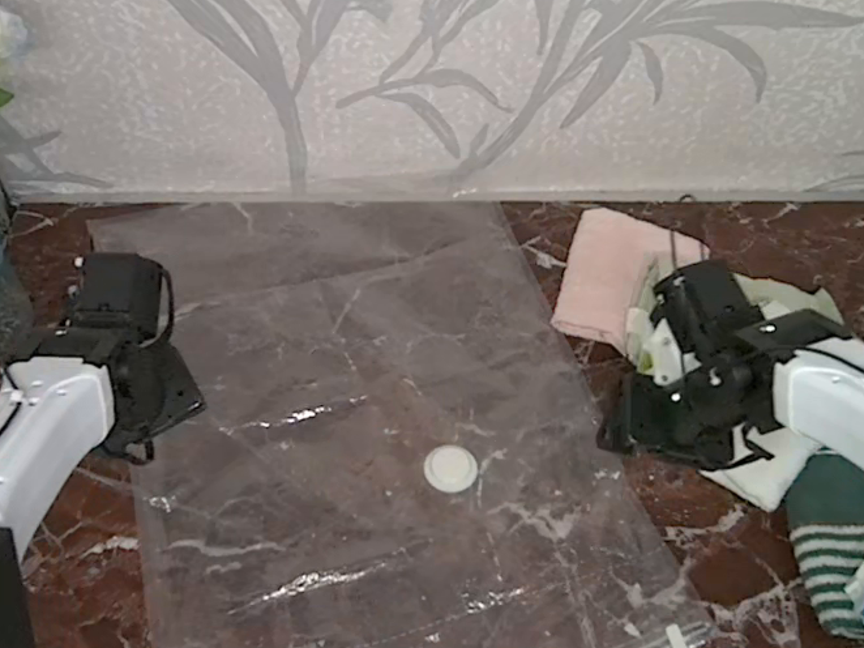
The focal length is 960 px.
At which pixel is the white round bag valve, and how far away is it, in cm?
(450, 468), 97.3 cm
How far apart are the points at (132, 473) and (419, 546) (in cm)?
29.8
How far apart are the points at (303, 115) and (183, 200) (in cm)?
20.6
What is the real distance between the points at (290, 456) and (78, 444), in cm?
41.4
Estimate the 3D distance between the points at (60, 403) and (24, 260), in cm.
64.4
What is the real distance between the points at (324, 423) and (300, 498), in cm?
8.5
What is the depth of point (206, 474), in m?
1.00
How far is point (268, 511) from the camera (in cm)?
96.0
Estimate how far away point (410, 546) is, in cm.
93.2
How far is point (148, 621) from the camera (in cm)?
88.0
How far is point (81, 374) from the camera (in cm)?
61.9
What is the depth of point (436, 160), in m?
1.23
